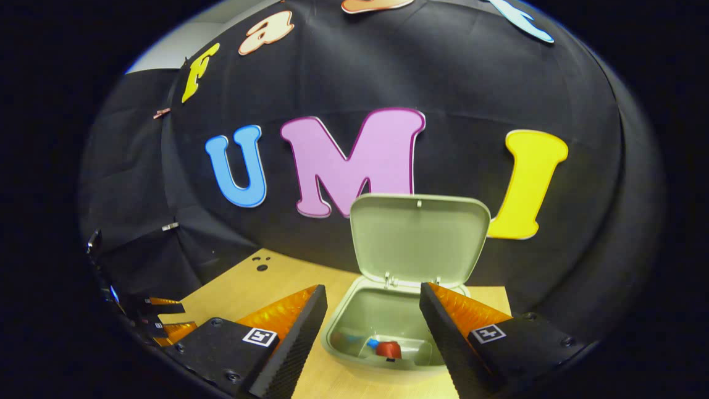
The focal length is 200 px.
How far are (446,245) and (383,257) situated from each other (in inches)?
4.10

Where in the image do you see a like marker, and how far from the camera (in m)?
(257, 336), 0.060 m

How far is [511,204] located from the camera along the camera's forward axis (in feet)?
1.15

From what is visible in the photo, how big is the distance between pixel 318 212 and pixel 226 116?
0.50 meters

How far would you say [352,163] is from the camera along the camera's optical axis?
0.46m

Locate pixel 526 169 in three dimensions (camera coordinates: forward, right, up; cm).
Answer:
(30.1, 35.9, 7.7)

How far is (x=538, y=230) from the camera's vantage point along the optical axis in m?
0.34

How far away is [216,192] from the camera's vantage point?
71.7 cm

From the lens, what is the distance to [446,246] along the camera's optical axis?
0.831ft

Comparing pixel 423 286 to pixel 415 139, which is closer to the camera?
pixel 423 286

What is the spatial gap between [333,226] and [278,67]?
55.7cm

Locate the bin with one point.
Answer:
(345,353)

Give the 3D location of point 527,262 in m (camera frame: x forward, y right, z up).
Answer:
(0.399, 0.515, -0.212)

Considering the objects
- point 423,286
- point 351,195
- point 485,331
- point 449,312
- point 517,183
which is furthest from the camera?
point 351,195

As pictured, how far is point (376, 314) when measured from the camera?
0.39 metres

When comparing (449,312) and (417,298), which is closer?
(449,312)

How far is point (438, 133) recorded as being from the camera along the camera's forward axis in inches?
14.02

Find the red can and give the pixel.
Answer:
(389, 350)

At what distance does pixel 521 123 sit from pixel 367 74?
34.1cm

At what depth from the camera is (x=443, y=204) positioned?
223 mm
